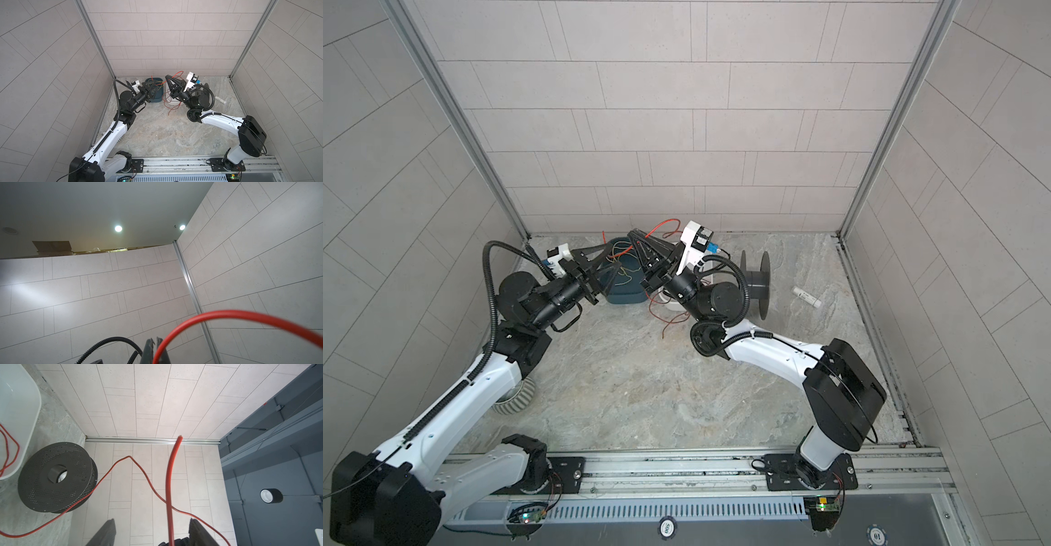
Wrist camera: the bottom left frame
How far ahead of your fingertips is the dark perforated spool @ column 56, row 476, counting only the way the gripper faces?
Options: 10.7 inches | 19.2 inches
10.7 inches

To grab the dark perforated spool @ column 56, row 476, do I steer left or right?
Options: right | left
left

